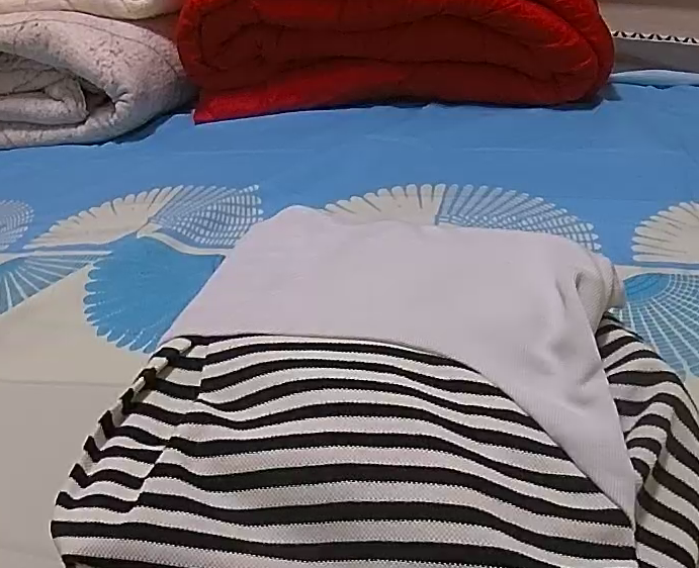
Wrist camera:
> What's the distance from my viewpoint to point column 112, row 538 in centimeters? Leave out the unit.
29
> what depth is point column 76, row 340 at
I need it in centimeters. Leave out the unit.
56
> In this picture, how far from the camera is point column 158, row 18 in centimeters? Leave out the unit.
107
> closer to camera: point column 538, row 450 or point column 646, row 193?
point column 538, row 450
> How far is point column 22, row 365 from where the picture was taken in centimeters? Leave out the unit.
54
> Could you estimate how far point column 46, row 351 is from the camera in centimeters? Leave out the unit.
55
